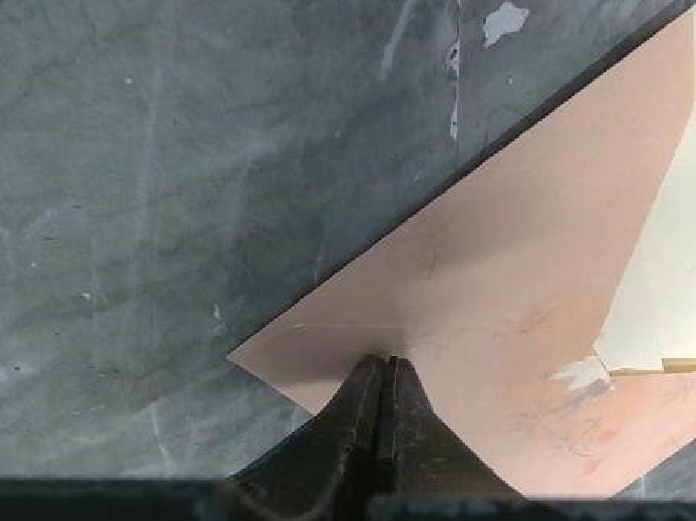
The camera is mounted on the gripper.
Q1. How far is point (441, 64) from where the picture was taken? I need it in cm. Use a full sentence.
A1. The z-distance from the camera to point (441, 64) is 11.3 centimeters.

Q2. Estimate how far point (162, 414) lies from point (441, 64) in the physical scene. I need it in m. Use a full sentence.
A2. As the crow flies, point (441, 64) to point (162, 414) is 0.089 meters.

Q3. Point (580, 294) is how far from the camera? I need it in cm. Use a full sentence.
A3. Point (580, 294) has a depth from the camera of 15.9 centimeters.

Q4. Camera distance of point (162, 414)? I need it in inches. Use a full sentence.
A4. The camera is separated from point (162, 414) by 5.5 inches.

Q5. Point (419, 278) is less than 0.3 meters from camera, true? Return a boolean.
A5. true

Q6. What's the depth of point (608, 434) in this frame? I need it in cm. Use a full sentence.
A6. The z-distance from the camera to point (608, 434) is 20.3 centimeters.

